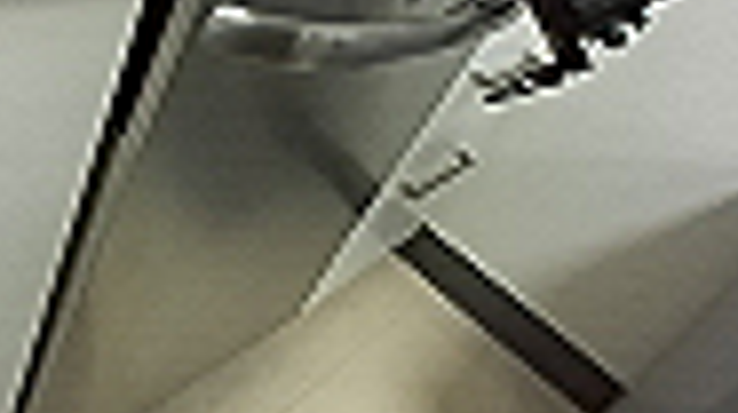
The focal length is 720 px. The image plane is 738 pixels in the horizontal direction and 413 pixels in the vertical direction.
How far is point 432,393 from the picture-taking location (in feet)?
4.655

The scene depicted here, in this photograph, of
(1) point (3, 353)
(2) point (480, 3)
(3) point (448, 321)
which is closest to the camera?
(1) point (3, 353)

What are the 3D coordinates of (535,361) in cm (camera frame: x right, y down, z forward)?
(33.1, 31.3, 156.5)

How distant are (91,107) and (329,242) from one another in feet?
2.255

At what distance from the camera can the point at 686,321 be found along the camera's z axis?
1439 millimetres

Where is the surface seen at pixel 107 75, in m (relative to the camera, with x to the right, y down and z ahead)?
(-0.156, -0.078, 0.409)

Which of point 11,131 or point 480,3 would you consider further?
point 480,3

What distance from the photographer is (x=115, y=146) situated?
18.23 inches

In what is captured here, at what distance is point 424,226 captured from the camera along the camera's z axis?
1627 mm

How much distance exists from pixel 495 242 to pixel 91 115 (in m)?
1.222

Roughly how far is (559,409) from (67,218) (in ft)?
4.157

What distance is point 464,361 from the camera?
152.1 cm

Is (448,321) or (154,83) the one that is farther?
(448,321)

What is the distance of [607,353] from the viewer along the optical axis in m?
1.524

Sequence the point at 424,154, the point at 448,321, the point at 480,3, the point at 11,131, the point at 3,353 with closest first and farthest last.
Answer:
the point at 11,131 → the point at 3,353 → the point at 480,3 → the point at 424,154 → the point at 448,321

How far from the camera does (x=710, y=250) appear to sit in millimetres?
1382

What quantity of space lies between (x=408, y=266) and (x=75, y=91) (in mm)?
1299

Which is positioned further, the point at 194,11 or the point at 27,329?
the point at 27,329

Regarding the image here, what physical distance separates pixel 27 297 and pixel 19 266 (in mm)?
44

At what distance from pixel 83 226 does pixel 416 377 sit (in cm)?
100.9

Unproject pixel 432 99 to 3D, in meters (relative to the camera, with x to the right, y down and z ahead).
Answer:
(0.082, -0.144, 0.979)

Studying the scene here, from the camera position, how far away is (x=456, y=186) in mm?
1557

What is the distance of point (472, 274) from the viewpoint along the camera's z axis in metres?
1.586
